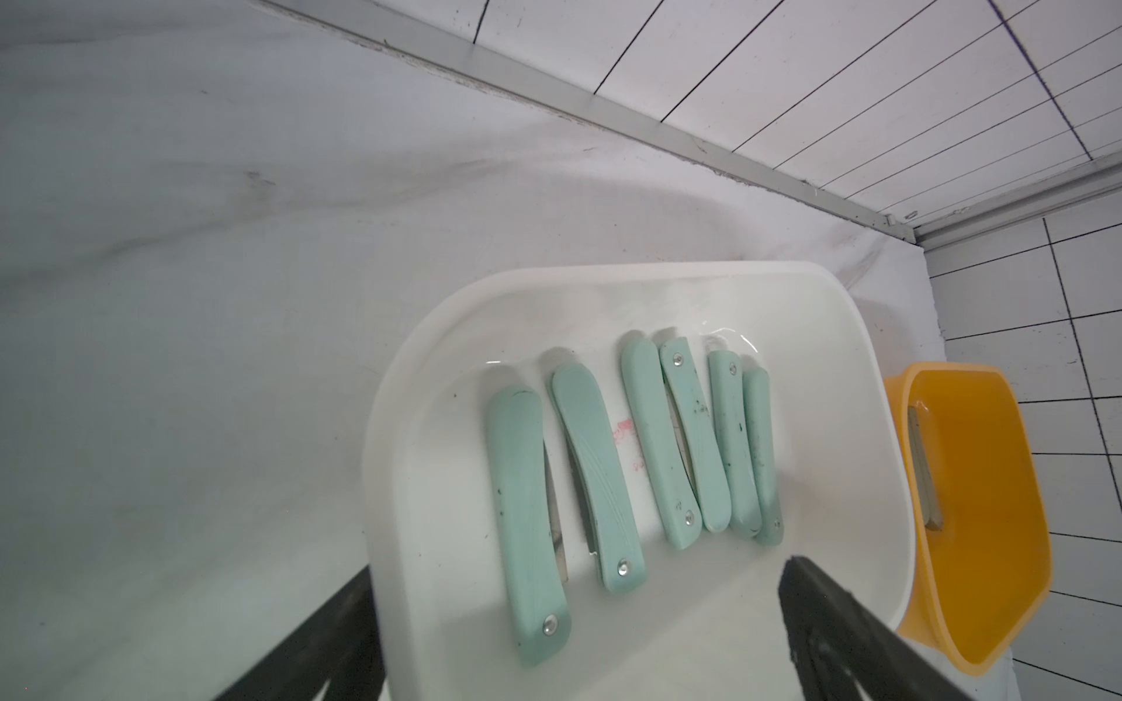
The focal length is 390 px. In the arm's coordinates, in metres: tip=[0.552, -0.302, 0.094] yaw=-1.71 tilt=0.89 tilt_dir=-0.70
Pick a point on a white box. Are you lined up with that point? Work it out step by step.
White box: at (843, 394)
Spot straight below the gripper: (485, 533)
Offset right in the image ≈ 0.199 m
Offset up in the image ≈ 0.059 m
Image right, in the arm's axes = (cos(yaw), sin(yaw)) = (cos(-1.71), sin(-1.71)) = (-0.139, -0.990)
Image up, in the arm's axes = (-sin(yaw), cos(yaw)) = (0.990, -0.139)
Move = offset right · image right + offset up · image up = 0.199 · (-0.139, -0.990) + 0.059 · (0.990, -0.139) = (0.031, -0.205) m
Target = tip + move = (0.552, -0.302) + (0.031, -0.205) = (0.583, -0.507) m
Distance to move = √(0.031² + (-0.205)²) = 0.207 m
Lined up (within 0.02 m)? 0.207 ≥ 0.02, so no
